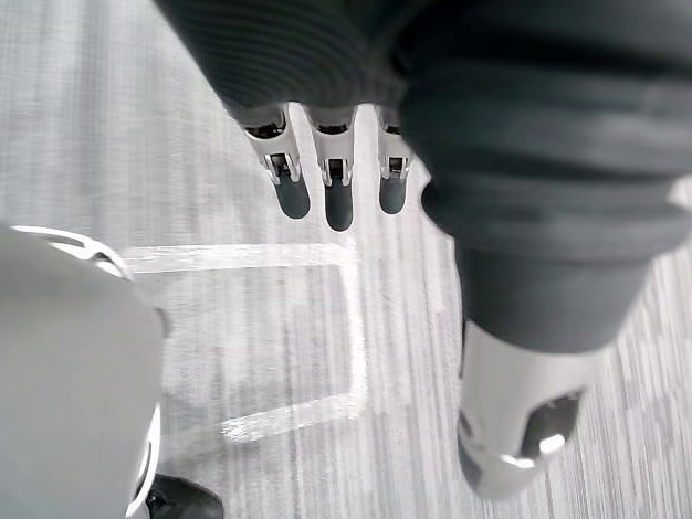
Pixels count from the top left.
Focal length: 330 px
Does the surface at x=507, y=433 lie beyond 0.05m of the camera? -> Yes.
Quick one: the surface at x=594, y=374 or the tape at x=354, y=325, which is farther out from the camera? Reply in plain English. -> Between the surface at x=594, y=374 and the tape at x=354, y=325, the one that lies farther from the camera is the surface at x=594, y=374.
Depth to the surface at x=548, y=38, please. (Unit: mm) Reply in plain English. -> The camera sees the surface at x=548, y=38 at a depth of 38mm.
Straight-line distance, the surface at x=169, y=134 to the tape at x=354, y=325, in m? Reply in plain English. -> The segment joining the surface at x=169, y=134 and the tape at x=354, y=325 has a length of 0.413m.
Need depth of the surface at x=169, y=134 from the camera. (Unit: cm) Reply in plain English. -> The surface at x=169, y=134 is at a depth of 49.6cm.
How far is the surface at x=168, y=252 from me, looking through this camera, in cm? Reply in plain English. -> The surface at x=168, y=252 sits 48.0cm from the camera.
